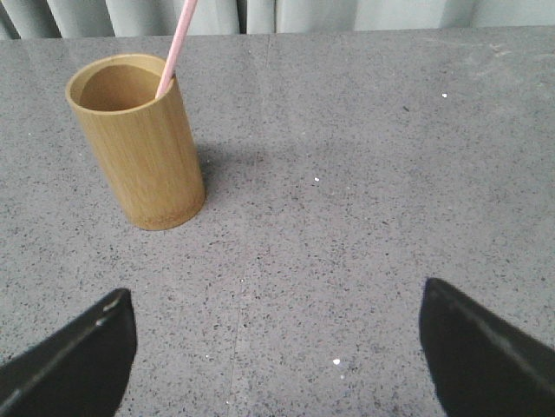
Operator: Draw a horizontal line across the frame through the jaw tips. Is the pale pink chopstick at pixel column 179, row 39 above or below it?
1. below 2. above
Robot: 2
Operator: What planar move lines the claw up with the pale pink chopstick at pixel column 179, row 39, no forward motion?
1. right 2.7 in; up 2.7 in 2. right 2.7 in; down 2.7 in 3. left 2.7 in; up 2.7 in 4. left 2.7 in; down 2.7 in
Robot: 3
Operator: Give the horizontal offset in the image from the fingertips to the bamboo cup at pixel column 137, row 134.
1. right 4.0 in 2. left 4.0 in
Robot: 2
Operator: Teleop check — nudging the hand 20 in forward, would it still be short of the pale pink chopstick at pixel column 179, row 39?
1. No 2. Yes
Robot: 1
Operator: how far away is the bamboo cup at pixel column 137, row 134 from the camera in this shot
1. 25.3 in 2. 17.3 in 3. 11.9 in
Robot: 3
